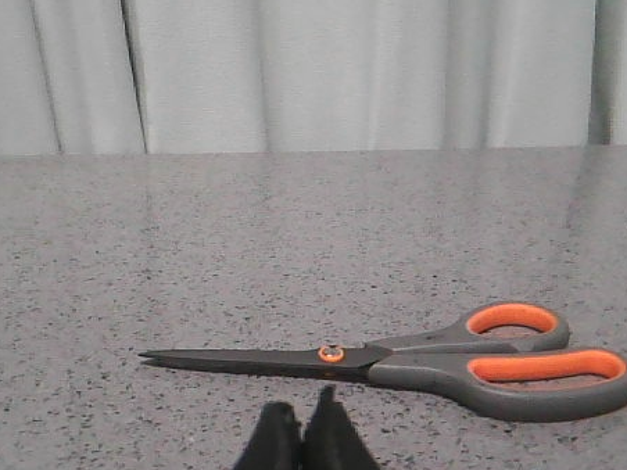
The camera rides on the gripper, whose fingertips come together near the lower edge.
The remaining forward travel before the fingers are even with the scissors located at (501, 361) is 5.9 in.
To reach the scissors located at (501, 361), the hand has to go right.
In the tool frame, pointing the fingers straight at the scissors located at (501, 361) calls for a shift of 3.3 in to the right and 2.6 in down.
